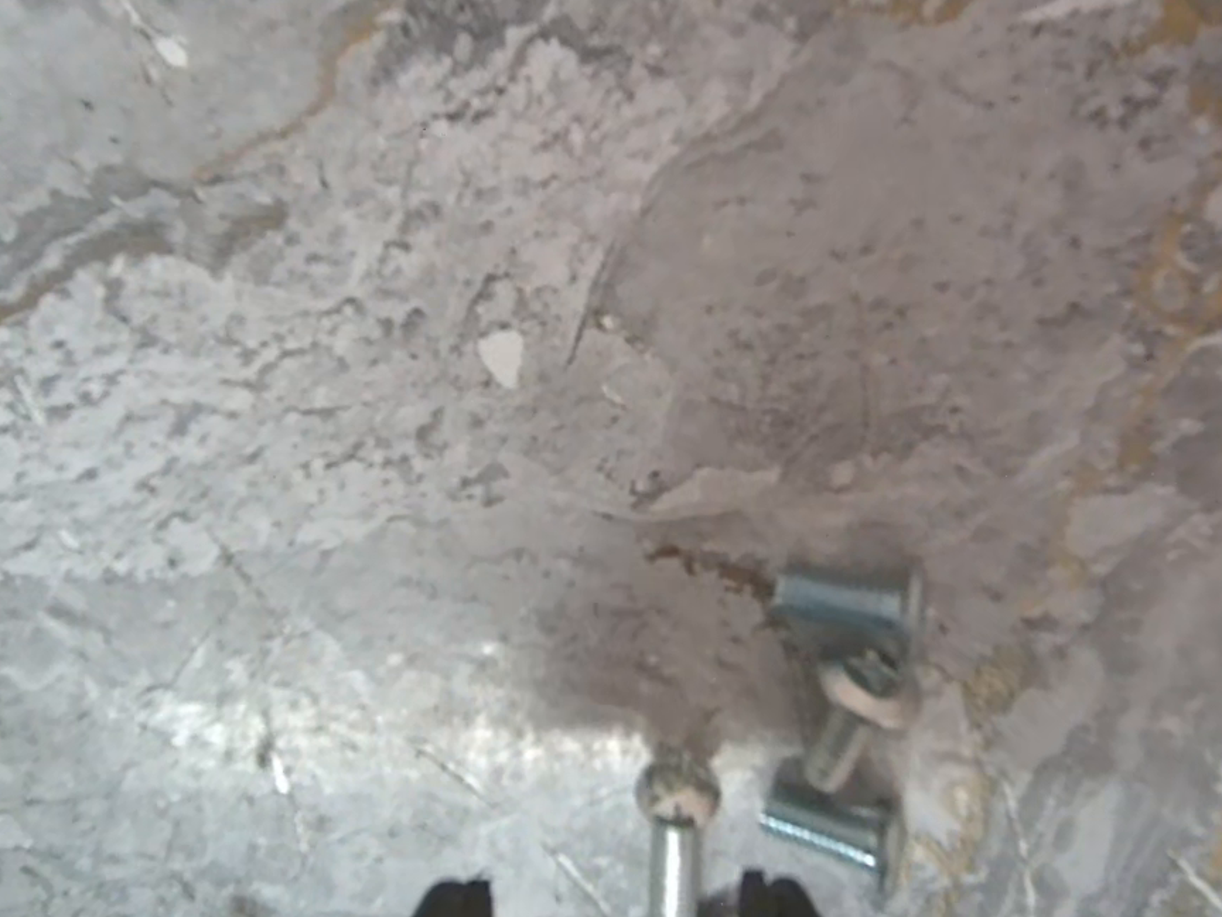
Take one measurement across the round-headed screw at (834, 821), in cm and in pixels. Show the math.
Actual span ≈ 1.8 cm
Edge pixels: (772, 786), (903, 860)
Span in pixels = √((903 - 772)² + (860 - 786)²) = 150 px
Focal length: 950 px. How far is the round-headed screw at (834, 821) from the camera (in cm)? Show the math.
Distance from the camera = focal length · actual span / span in pixels = 950 · 1.8 / 150 = 11.4 cm
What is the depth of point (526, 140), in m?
0.102
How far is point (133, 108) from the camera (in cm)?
10.5
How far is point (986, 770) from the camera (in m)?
0.113
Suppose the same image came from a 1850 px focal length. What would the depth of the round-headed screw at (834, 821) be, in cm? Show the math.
Distance from the camera = focal length · actual span / span in pixels = 1850 · 1.8 / 150 = 22.2 cm
